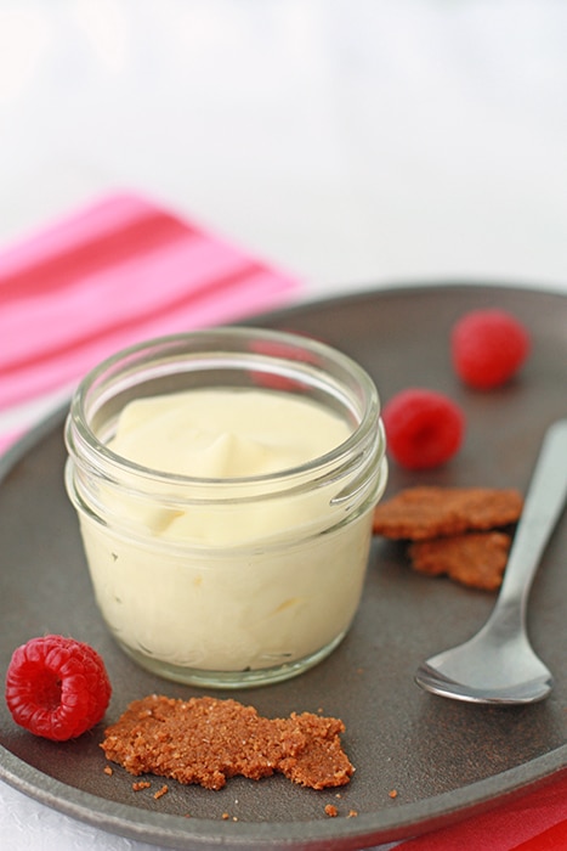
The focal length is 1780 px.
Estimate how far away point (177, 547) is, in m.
0.373
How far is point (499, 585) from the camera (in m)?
0.425
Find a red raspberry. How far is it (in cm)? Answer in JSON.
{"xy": [57, 687], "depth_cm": 37.8}
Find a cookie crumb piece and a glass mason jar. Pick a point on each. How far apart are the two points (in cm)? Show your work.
Cookie crumb piece: at (227, 743), depth: about 36.7 cm
Glass mason jar: at (248, 522), depth: about 37.6 cm
Difference across the image: about 4.5 cm
Depth difference = 37.6 - 36.7 = 0.9 cm
Distance = sqrt(difference across the image^2 + depth difference^2) = sqrt(4.5^2 + 0.9^2) = 4.6 cm
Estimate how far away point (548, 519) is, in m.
0.442
